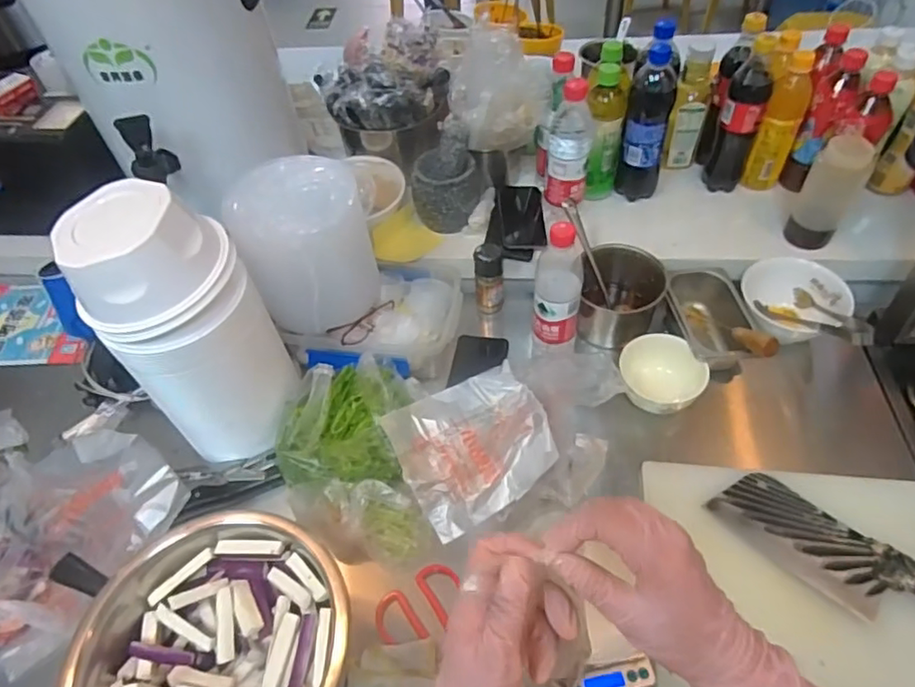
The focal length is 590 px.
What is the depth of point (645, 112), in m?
0.867
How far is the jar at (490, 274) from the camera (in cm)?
89.9
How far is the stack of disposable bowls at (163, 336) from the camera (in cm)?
68.1
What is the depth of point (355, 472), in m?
0.657
